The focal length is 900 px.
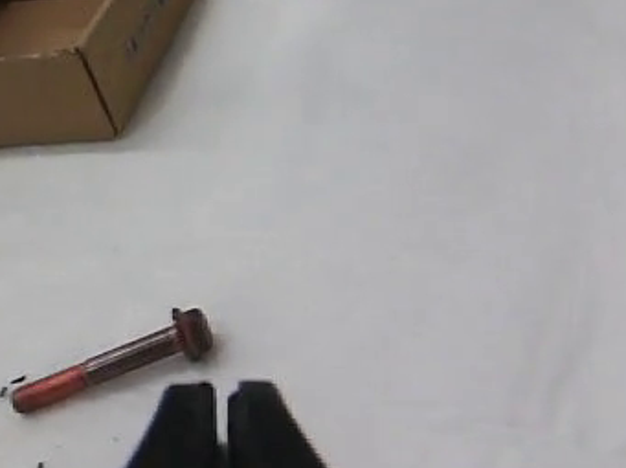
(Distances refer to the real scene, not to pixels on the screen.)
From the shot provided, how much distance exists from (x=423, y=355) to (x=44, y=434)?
13.1 cm

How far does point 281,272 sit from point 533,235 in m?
0.09

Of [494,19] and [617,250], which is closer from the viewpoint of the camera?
[617,250]

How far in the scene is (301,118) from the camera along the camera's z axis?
405 mm

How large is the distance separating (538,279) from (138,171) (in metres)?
0.18

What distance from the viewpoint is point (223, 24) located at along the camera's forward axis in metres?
0.48

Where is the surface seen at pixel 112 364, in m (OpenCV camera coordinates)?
(-0.070, 0.046, 0.311)

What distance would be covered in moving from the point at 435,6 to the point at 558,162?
13.4cm

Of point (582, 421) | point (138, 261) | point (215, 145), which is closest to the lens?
point (582, 421)

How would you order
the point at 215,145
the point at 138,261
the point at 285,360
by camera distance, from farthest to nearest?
the point at 215,145 > the point at 138,261 > the point at 285,360

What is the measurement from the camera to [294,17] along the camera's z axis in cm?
46.9

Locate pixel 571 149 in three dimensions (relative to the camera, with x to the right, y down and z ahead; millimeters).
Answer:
(98, -33, 355)

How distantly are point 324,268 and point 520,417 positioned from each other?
9.2 cm

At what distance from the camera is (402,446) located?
0.27 metres

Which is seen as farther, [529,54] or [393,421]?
[529,54]

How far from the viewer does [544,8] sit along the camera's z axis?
0.43 meters

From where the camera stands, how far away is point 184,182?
1.276 feet

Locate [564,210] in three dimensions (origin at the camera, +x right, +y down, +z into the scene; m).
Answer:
(0.089, -0.009, 0.332)

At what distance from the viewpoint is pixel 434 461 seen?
0.884ft

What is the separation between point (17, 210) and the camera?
401 mm

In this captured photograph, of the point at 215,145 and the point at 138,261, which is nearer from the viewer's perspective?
the point at 138,261

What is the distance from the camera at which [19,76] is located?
0.40 m

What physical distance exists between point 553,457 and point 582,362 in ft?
0.11
